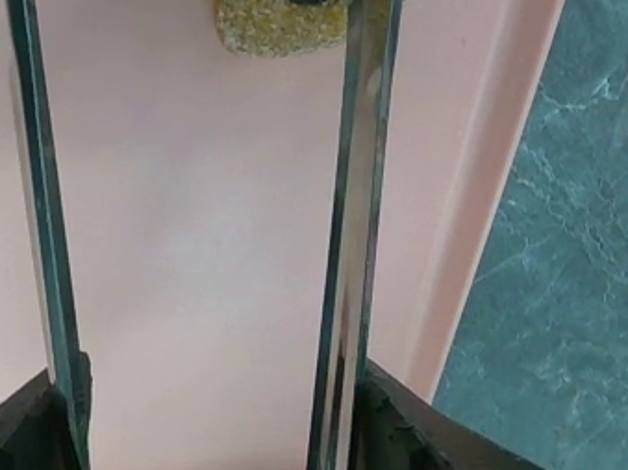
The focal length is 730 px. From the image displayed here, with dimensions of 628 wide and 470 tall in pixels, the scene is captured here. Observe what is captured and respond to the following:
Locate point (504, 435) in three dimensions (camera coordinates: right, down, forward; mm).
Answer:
(83, 88, 324)

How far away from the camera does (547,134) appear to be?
23.9cm

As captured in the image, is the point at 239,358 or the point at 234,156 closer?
the point at 234,156

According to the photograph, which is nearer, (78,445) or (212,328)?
(78,445)

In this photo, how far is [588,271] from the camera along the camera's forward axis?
0.924 feet

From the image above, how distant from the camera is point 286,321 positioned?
23.9cm

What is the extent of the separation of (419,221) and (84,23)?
11.9cm

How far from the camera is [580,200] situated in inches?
10.23

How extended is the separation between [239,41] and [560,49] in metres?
0.10

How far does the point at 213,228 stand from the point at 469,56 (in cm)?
8.5

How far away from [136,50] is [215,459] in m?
0.16

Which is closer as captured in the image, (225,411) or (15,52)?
(15,52)

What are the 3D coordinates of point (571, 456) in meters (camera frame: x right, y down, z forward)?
(0.121, 0.105, 0.354)

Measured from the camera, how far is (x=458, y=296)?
0.806ft

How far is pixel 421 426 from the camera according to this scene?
0.10 m

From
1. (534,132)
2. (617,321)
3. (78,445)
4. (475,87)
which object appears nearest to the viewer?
(78,445)

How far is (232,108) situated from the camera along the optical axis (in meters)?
0.19

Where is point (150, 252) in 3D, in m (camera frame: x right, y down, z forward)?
(-0.047, 0.005, 0.207)

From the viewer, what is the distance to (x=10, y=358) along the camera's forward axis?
0.683ft

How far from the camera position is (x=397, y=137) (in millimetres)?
215

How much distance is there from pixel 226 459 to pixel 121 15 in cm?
16.8

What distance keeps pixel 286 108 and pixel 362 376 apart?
3.59 inches

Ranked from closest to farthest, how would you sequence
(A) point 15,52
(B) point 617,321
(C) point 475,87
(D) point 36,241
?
(A) point 15,52 → (D) point 36,241 → (C) point 475,87 → (B) point 617,321
